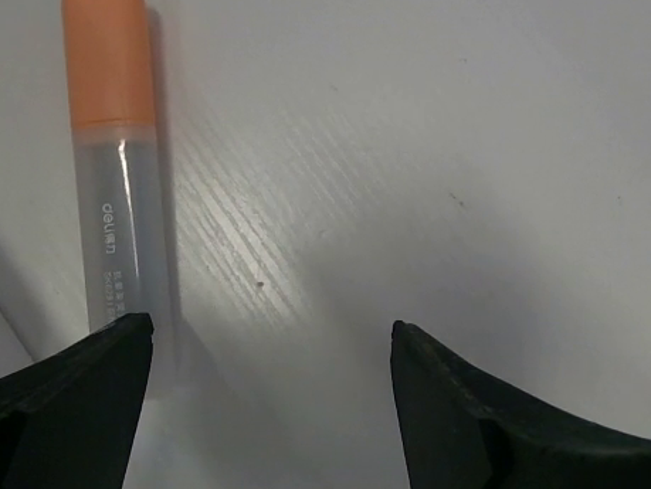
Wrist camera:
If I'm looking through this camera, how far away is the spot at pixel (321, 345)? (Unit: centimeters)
That's 16.3 centimeters.

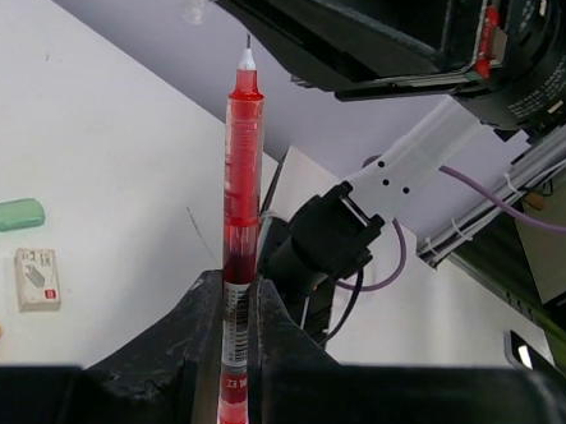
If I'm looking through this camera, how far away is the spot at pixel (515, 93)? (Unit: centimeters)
That's 22.3 centimeters.

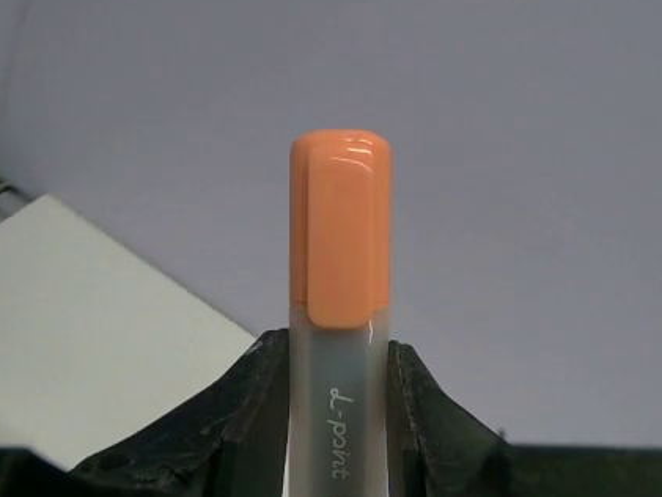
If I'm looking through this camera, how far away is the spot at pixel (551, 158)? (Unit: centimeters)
That's 39.6 centimeters.

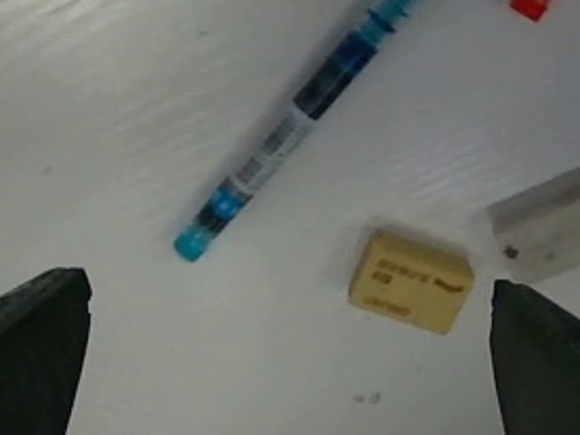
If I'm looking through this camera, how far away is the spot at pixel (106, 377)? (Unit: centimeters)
That's 28.1 centimeters.

